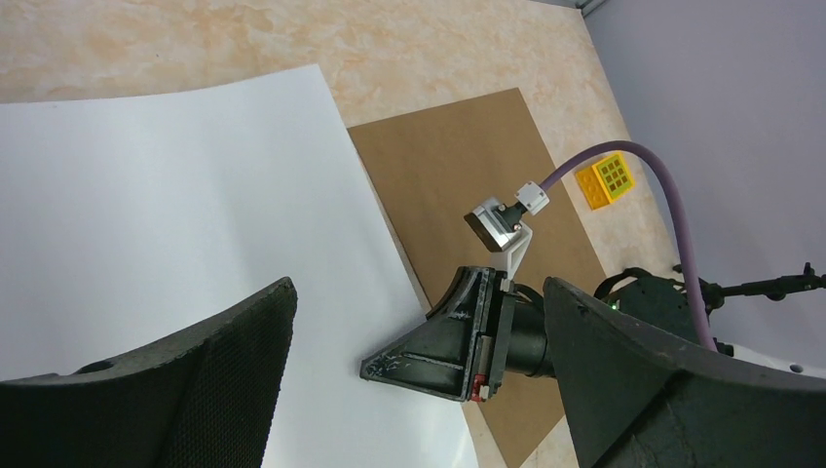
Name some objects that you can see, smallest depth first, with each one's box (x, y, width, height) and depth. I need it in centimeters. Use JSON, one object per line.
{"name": "white board", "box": [0, 66, 476, 402], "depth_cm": 31.2}
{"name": "brown cardboard sheet", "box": [350, 89, 254, 379], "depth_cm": 48.9}
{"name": "yellow plastic block", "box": [576, 152, 59, 58], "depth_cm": 63.2}

